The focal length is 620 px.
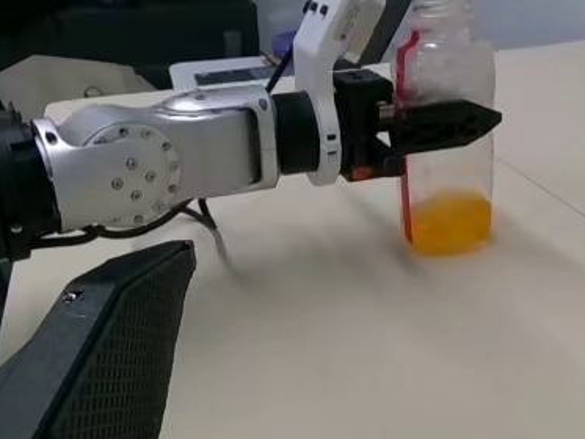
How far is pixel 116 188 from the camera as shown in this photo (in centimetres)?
30.1

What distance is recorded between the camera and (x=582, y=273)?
0.351 m

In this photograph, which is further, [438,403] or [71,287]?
[438,403]

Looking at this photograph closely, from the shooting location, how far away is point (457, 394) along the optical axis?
0.277m

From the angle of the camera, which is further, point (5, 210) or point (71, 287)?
point (5, 210)

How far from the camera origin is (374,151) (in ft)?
1.126

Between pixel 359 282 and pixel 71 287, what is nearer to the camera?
pixel 71 287

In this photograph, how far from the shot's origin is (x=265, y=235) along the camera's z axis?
0.406m

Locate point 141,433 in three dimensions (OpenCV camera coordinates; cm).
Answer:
(-1.9, 2.7, 7.9)

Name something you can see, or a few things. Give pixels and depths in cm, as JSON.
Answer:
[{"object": "drink", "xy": [446, 220], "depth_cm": 37.9}]

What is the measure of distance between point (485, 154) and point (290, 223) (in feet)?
0.444

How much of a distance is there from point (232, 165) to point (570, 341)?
19.4 centimetres

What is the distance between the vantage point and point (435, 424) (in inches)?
10.36

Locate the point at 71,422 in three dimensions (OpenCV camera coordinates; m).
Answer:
(-0.022, 0.020, 0.063)

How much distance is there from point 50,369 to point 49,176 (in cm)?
24.0

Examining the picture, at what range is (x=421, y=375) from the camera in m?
0.290

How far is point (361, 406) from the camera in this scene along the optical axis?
10.87 inches

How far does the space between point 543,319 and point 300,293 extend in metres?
0.132
